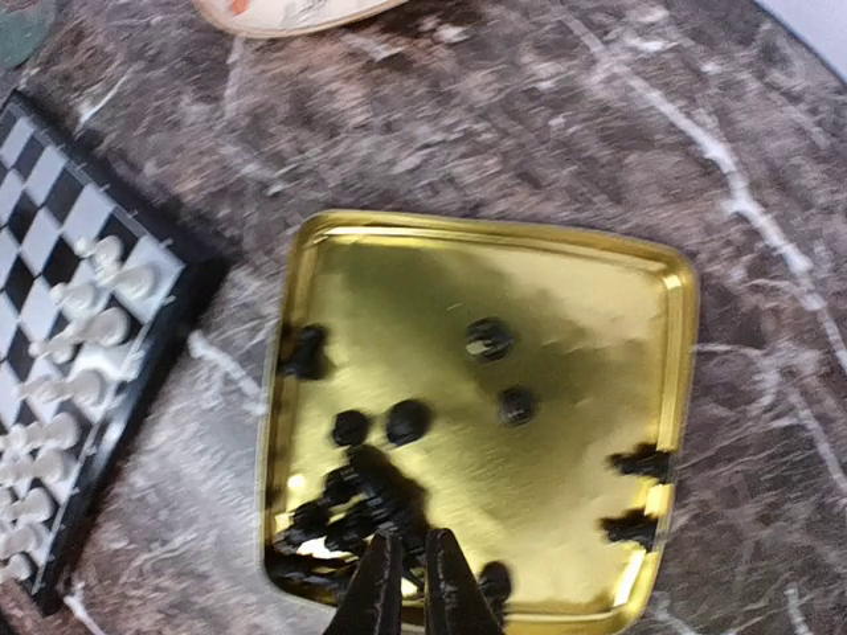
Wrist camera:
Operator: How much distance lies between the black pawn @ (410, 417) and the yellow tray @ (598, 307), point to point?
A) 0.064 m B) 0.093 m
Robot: B)
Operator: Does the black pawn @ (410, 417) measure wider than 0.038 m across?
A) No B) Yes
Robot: A)
